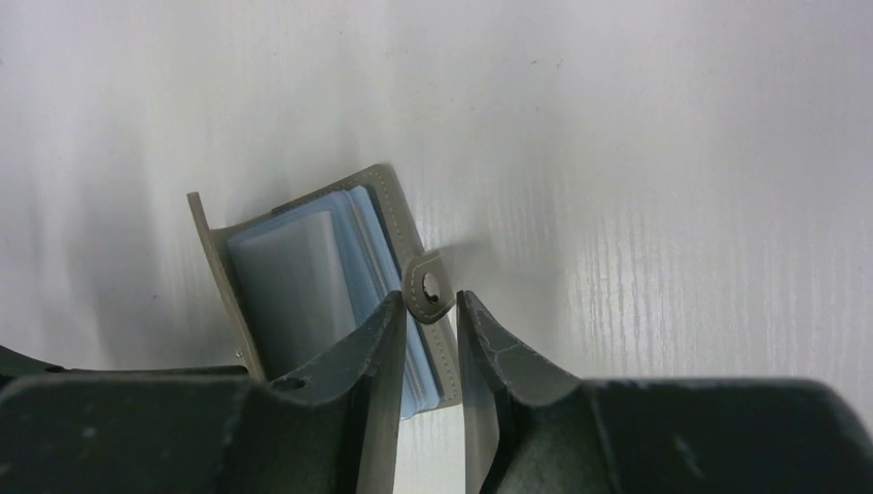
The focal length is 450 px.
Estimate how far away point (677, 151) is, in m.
0.157
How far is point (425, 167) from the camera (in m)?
0.181
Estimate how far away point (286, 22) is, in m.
0.191
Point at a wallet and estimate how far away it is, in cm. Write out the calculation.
Pixel: (307, 265)
Endpoints: (230, 316), (447, 283)
Size in the image = sqrt((447 - 230)**2 + (316 - 283)**2) = 219 px
Physical size ~ 8.8 cm
Distance from the camera = focal length * physical size / size in the image = 450 * 8.8 / 219 = 18.1 cm
